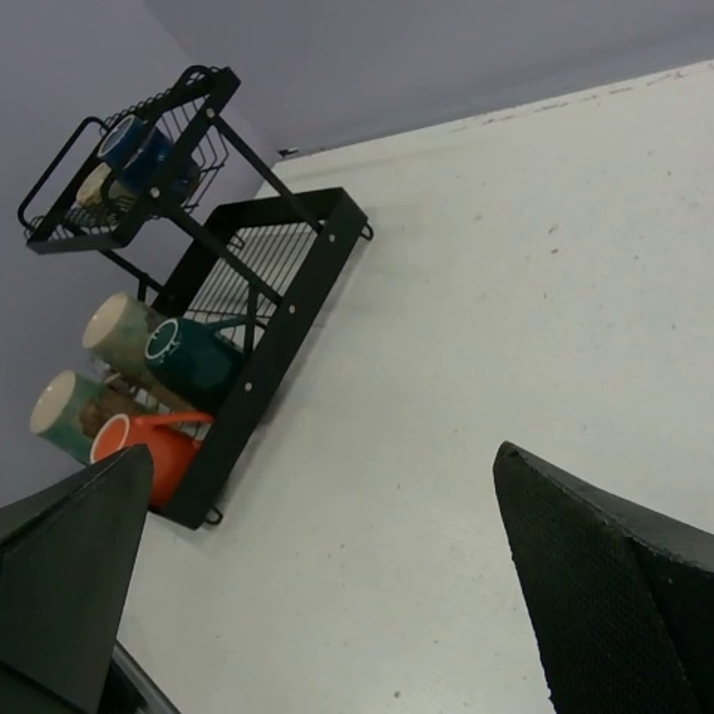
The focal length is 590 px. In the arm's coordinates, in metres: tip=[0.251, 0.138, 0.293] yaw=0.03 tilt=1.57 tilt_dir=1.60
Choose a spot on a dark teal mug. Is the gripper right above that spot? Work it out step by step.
Dark teal mug: pixel (189, 357)
Going straight down, the gripper lands at: (643, 655)
Gap right in the image ≈ -0.292 m
Gap up in the image ≈ 0.286 m
Image right, in the arm's axes = (cos(yaw), sin(yaw)) = (cos(0.03), sin(0.03)) = (1.000, 0.030)
Image up, in the arm's axes = (-sin(yaw), cos(yaw)) = (-0.030, 1.000)
Move = gap right × image right + gap up × image up = -0.292 × (1.000, 0.030) + 0.286 × (-0.030, 1.000) = (-0.301, 0.277) m
Goal = tip + move = (0.251, 0.138) + (-0.301, 0.277) = (-0.050, 0.415) m
Length of the move = √((-0.301)² + 0.277²) = 0.409 m
Lined up (within 0.02 m)? 0.409 ≥ 0.02, so no
